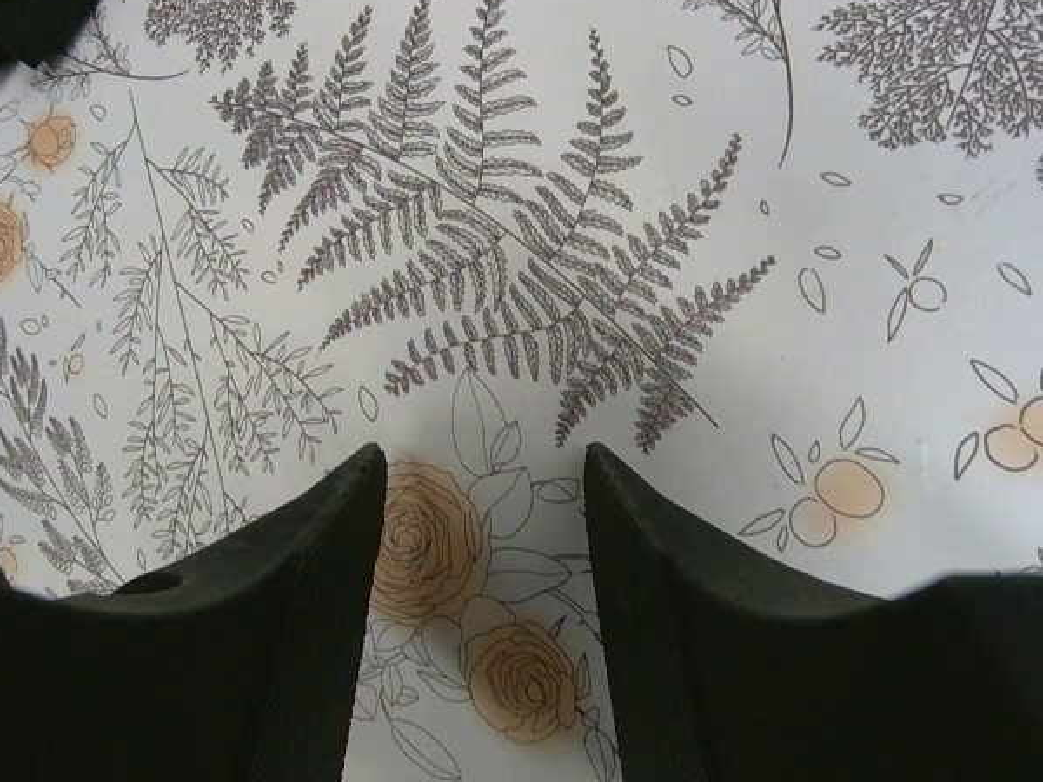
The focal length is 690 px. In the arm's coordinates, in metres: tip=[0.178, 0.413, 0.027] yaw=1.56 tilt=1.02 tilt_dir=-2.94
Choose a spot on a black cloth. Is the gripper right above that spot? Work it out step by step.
Black cloth: pixel (7, 4)
Spot straight below the gripper: (500, 459)
Error right in the picture: about -0.149 m
Error up in the picture: about 0.134 m
Picture right, in the arm's axes = (cos(yaw), sin(yaw)) = (cos(1.56), sin(1.56)) = (0.011, 1.000)
Picture up, in the arm's axes = (-sin(yaw), cos(yaw)) = (-1.000, 0.011)
Move = error right * picture right + error up * picture up = -0.149 * (0.011, 1.000) + 0.134 * (-1.000, 0.011) = (-0.136, -0.148) m
Goal = tip + move = (0.178, 0.413) + (-0.136, -0.148) = (0.042, 0.265) m
Distance to move = sqrt((-0.136)^2 + (-0.148)^2) = 0.201 m
Lined up (within 0.02 m)? 0.201 >= 0.02, so no
